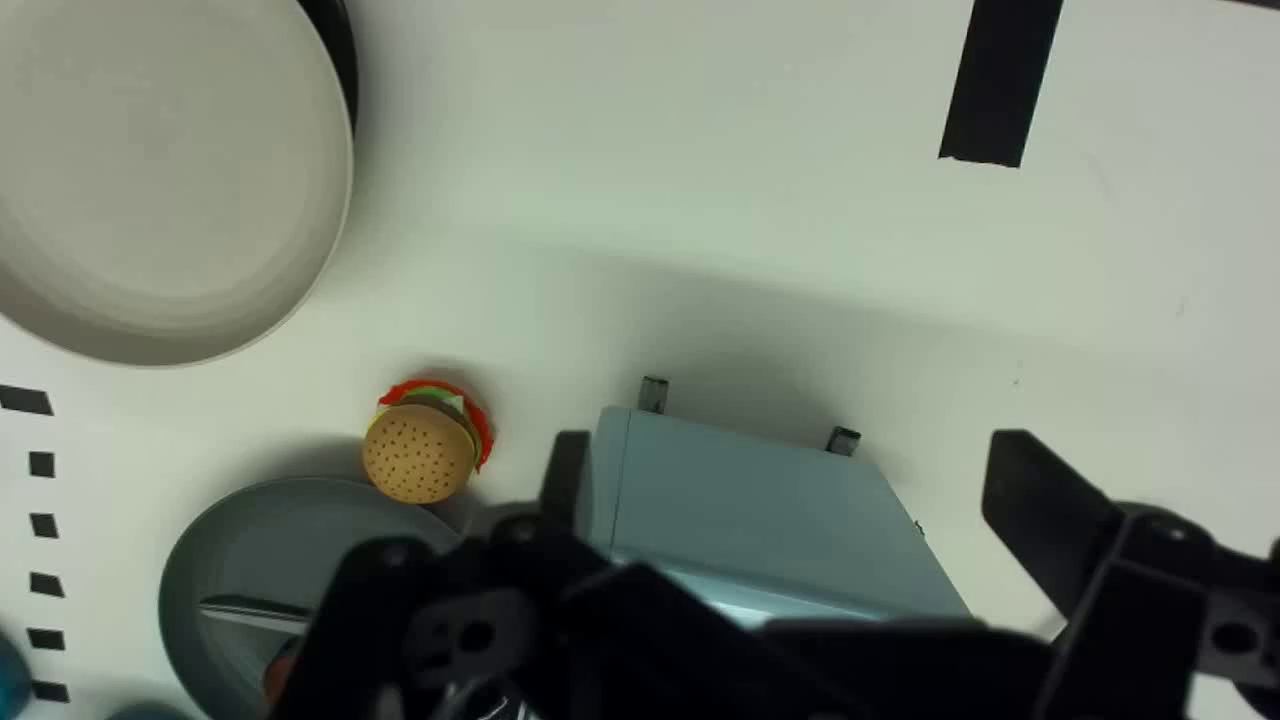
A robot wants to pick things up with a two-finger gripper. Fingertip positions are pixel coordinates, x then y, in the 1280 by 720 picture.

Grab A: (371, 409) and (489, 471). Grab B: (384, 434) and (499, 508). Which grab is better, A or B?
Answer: A

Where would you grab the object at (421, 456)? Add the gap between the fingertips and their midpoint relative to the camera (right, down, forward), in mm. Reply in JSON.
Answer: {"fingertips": [[371, 402], [491, 473]], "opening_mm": 90, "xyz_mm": [-138, 51, 483]}

